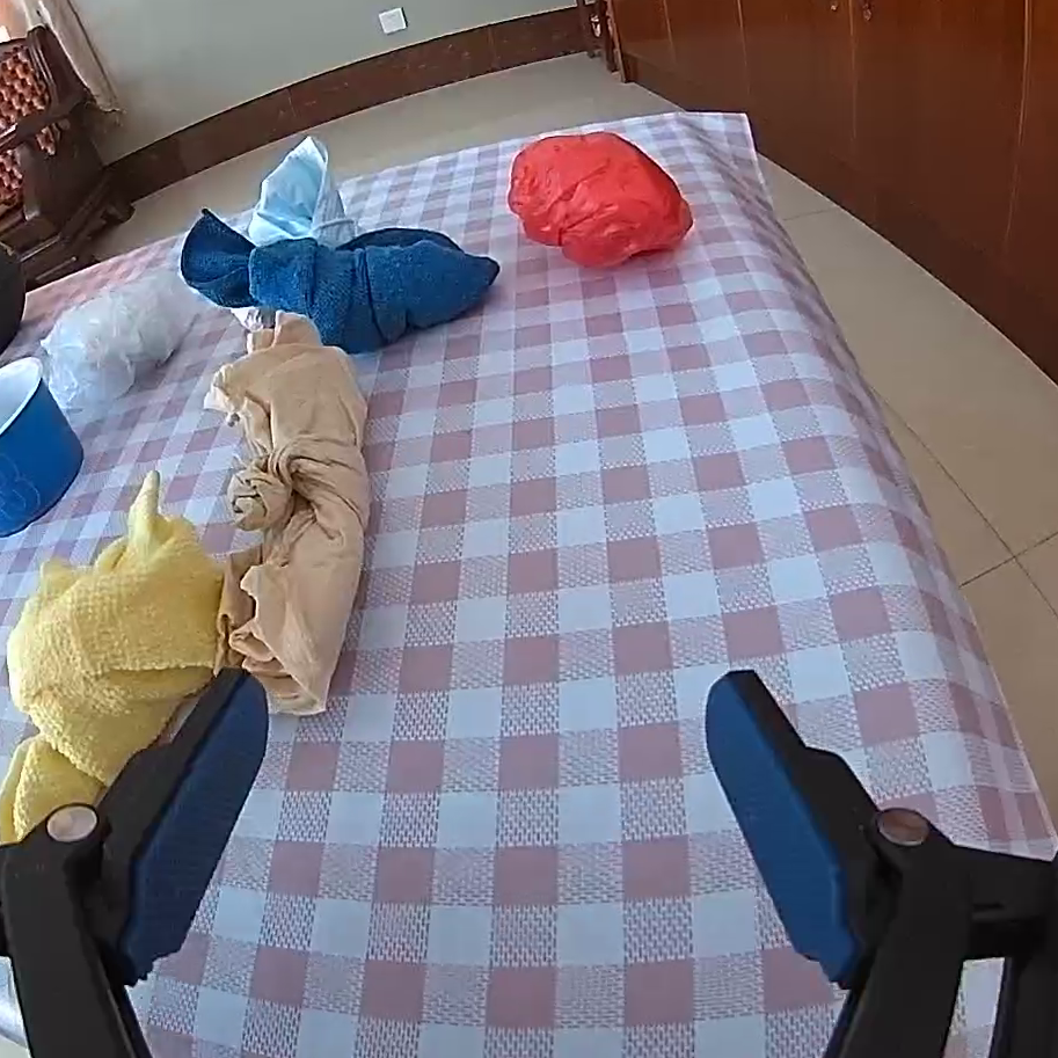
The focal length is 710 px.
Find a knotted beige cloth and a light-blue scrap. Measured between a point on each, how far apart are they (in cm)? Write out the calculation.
Knotted beige cloth: pixel (304, 504), depth ≈ 21.5 cm
Light-blue scrap: pixel (298, 191), depth ≈ 31.3 cm
Gap in the image plane ≈ 15.2 cm
Depth gap = 31.3 − 21.5 = 9.8 cm
Straight-line distance = √(gap in the image plane² + depth gap²) = √(15.2² + 9.8²) = 18.1 cm
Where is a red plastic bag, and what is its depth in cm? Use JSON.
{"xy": [599, 203], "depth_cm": 26.4}
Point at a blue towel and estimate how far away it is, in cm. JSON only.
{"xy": [362, 278], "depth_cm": 28.0}
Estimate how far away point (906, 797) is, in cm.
13.0
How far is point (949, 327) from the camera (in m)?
0.878
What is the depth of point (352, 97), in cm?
229.8
